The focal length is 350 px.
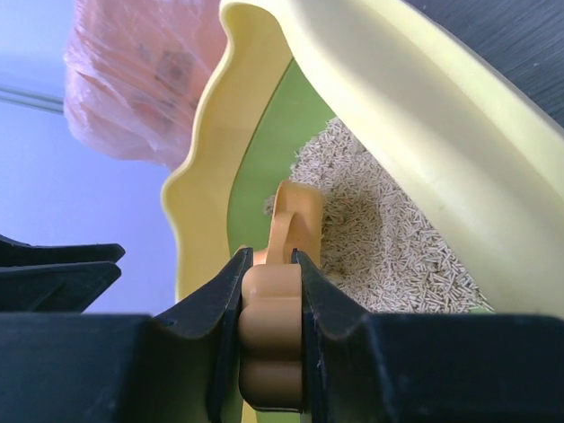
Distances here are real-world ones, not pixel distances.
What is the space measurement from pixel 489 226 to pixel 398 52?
10.1 cm

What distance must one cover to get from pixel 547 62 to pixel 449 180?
15.0 cm

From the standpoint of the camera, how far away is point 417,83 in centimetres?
14.6

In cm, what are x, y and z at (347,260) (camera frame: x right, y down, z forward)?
(5.5, 4.2, 30.1)

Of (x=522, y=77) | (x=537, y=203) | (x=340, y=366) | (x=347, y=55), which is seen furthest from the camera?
(x=522, y=77)

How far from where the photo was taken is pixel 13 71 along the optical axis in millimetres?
736

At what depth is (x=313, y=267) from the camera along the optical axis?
0.121 meters

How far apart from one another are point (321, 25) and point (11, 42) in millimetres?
774

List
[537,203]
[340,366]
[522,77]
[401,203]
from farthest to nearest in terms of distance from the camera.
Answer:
[401,203] → [522,77] → [537,203] → [340,366]

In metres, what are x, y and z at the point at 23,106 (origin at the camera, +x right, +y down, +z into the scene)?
(-0.592, -0.241, 0.794)

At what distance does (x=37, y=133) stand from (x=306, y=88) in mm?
748

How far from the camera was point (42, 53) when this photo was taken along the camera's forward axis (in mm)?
693

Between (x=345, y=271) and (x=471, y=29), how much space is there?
202 mm

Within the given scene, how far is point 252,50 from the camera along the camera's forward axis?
271 millimetres

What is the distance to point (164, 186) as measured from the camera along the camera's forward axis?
1.097 feet

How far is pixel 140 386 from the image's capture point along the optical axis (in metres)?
0.037

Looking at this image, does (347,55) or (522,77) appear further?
(522,77)

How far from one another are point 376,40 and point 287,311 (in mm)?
141

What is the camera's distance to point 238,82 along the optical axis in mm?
293

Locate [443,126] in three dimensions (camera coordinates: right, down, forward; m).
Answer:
(0.057, -0.030, 0.125)

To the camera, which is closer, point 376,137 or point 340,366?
point 340,366

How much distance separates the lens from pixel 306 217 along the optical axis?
221 mm
